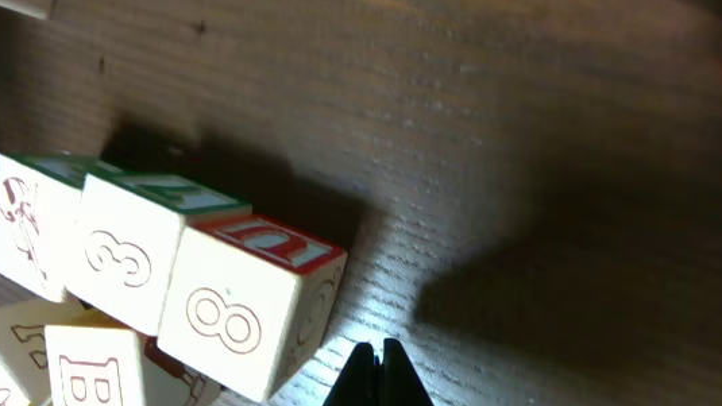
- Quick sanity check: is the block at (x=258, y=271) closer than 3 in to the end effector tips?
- Yes.
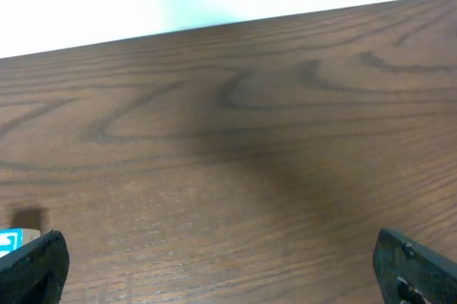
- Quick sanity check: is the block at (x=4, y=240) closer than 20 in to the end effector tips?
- Yes.
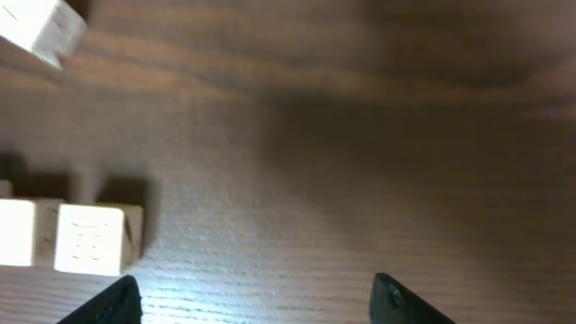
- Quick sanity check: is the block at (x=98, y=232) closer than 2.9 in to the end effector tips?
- No.
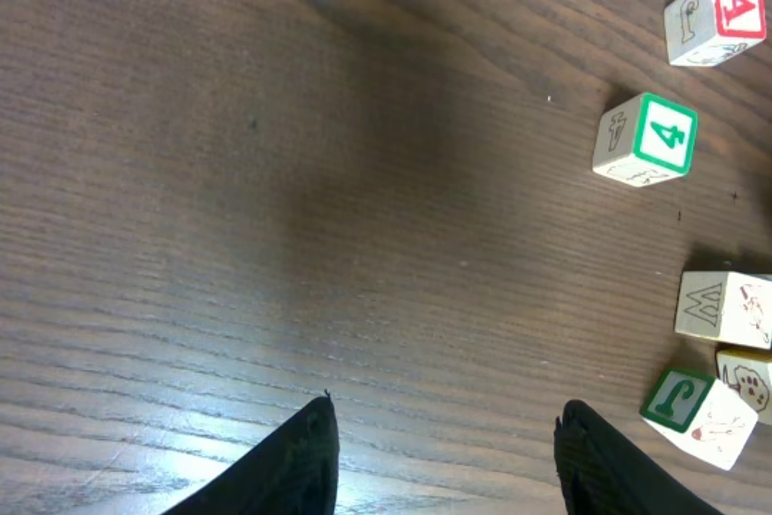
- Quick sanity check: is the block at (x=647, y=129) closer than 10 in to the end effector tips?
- Yes.
